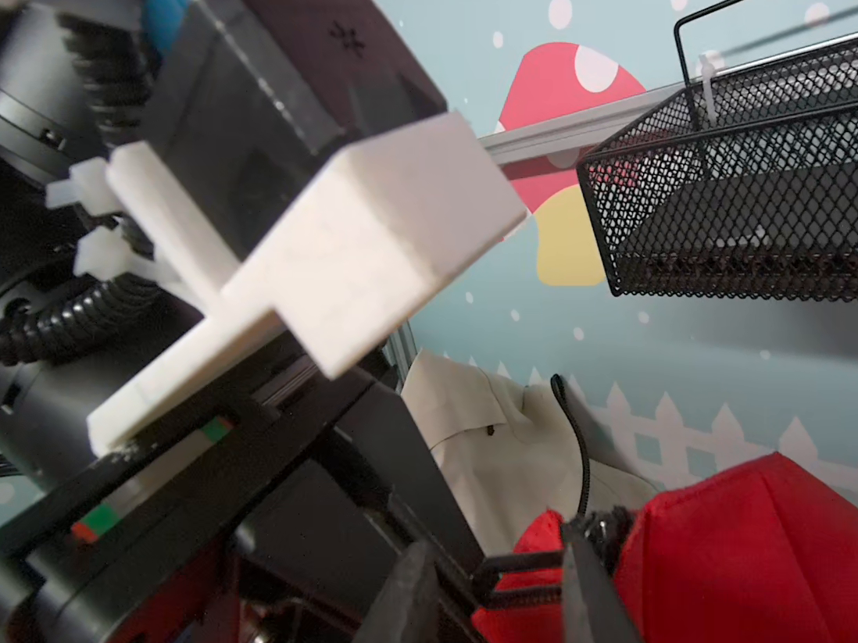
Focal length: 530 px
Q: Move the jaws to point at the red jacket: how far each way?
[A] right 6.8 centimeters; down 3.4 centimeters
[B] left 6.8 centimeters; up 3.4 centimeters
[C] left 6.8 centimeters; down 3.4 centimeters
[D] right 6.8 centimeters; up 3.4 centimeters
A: A
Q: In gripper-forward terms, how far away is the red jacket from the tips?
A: 1.5 centimeters
